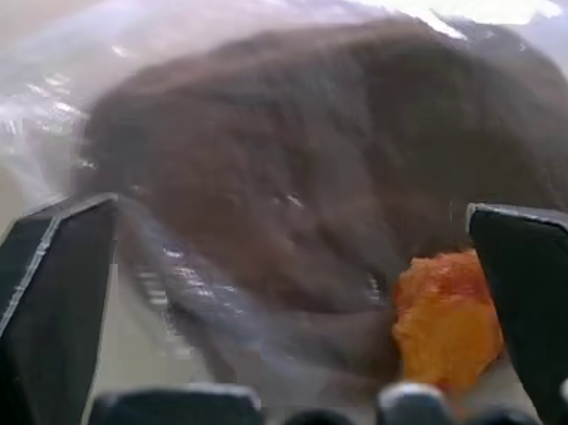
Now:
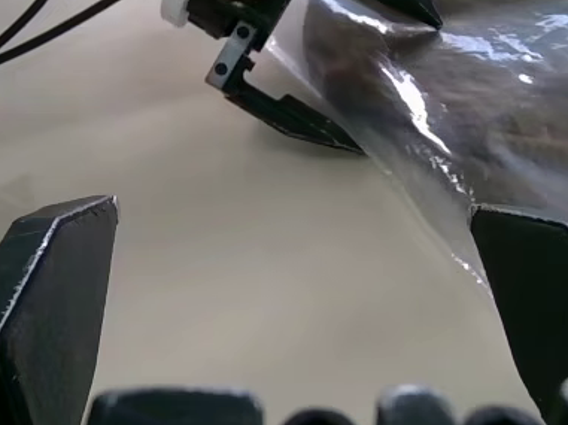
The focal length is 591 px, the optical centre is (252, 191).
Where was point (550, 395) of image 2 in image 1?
on the gripper
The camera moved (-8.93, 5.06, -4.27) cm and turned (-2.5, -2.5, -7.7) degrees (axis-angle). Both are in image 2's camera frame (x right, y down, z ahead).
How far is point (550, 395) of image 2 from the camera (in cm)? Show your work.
Match in image 1: it moves with the camera, so can't triangulate
Depth ≈ 7.9 cm
